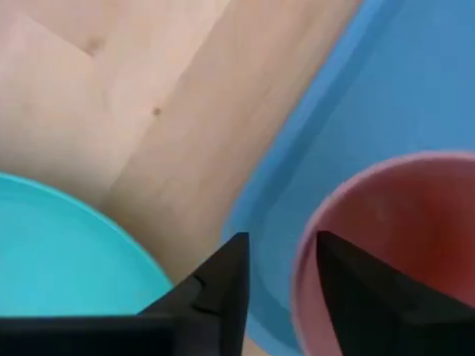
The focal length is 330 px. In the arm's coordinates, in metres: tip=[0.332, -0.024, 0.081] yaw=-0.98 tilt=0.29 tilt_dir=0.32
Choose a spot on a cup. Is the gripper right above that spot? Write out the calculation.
Cup: at (430, 251)
Spot straight below the gripper: (258, 210)
Gap right in the image ≈ 0.071 m
Gap up in the image ≈ -0.013 m
Image right, in the arm's axes = (cos(yaw), sin(yaw)) = (cos(-0.98), sin(-0.98)) = (0.557, -0.830)
Image up, in the arm's axes = (-sin(yaw), cos(yaw)) = (0.830, 0.557)
Move = gap right × image right + gap up × image up = 0.071 × (0.557, -0.830) + (-0.013) × (0.830, 0.557) = (0.029, -0.066) m
New position = tip + move = (0.332, -0.024) + (0.029, -0.066) = (0.361, -0.090) m
Length of the move = √(0.029² + (-0.066)²) = 0.072 m
Lined up (within 0.02 m)? 0.072 ≥ 0.02, so no
